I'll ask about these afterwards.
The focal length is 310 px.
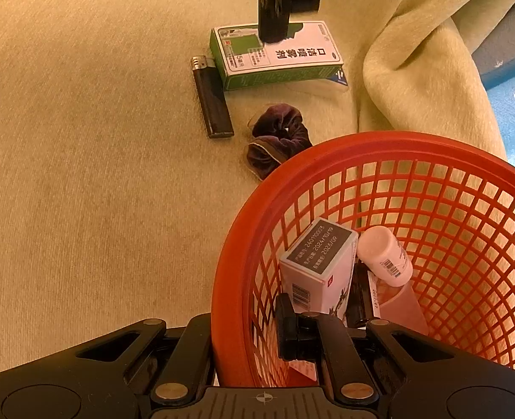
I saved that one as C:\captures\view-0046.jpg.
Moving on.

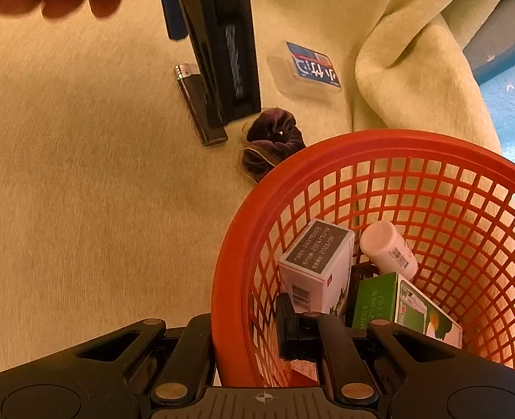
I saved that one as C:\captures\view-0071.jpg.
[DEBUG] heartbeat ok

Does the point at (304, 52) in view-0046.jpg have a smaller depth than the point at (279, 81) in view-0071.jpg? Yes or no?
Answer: yes
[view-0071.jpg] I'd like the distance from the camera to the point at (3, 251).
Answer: ~14.9 cm
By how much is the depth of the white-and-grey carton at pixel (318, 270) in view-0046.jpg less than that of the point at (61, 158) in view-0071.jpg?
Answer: 3.3 cm
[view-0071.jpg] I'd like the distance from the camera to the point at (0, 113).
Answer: ~16.4 cm
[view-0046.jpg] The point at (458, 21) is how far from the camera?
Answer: ~30.5 cm
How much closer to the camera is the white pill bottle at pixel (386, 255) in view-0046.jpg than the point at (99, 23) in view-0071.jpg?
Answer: 3.0 cm
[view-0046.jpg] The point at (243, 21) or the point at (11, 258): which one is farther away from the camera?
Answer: the point at (243, 21)
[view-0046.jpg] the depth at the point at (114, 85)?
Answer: ~19.8 cm
